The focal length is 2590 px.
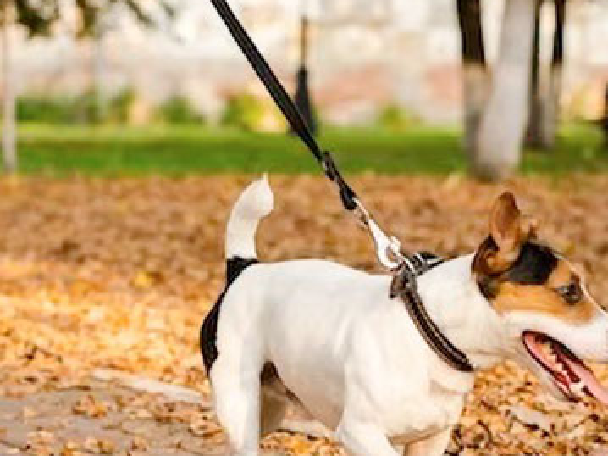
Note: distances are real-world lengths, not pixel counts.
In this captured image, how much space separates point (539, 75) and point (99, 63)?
15286 mm

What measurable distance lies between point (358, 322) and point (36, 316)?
5.98 metres

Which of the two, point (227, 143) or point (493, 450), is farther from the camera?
point (227, 143)

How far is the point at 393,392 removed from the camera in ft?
16.6

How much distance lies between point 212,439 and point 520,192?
543 inches

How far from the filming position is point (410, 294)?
509 centimetres

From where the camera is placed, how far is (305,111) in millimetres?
34812

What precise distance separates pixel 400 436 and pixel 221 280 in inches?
295

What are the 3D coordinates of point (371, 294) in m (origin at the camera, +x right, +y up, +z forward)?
(0.14, -0.13, 5.22)

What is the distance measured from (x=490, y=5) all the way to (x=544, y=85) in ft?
55.9

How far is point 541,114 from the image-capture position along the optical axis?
1253 inches

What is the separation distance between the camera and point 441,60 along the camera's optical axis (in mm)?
50058

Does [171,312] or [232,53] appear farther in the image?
[232,53]

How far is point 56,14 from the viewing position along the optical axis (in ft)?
108

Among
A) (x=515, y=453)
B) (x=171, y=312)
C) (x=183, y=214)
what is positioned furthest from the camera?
(x=183, y=214)

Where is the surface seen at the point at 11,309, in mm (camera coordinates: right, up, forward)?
(-1281, -356, 11307)

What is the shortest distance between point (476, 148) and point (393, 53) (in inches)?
1082

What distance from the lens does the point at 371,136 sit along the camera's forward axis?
40043mm

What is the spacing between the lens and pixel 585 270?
42.4 ft

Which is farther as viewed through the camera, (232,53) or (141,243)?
(232,53)

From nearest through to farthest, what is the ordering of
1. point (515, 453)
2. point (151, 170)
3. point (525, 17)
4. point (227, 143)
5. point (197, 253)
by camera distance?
point (515, 453), point (197, 253), point (525, 17), point (151, 170), point (227, 143)

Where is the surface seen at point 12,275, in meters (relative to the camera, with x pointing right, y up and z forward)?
(-1.48, -0.24, 13.17)

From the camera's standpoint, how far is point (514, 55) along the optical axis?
21518 mm
